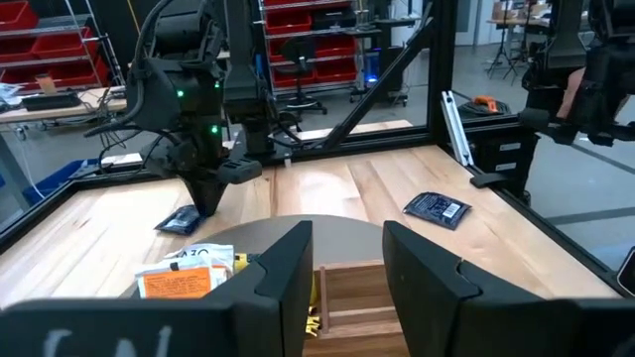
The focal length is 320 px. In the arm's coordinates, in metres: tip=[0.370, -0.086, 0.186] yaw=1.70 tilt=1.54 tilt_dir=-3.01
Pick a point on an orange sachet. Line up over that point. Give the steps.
Orange sachet: at (184, 283)
Where the gripper would land: below the image
Error right in the image ≈ -0.129 m
Error up in the image ≈ 0.117 m
Image right, in the arm's axes = (cos(yaw), sin(yaw)) = (cos(1.70), sin(1.70)) = (-0.129, 0.992)
Image up, in the arm's axes = (-sin(yaw), cos(yaw)) = (-0.992, -0.129)
Move = error right × image right + error up × image up = -0.129 × (-0.129, 0.992) + 0.117 × (-0.992, -0.129) = (-0.099, -0.143) m
New position = tip + move = (0.370, -0.086) + (-0.099, -0.143) = (0.271, -0.229) m
Distance to move = √((-0.099)² + (-0.143)²) = 0.174 m
Lined up already (within 0.02 m)? 0.174 ≥ 0.02, so no
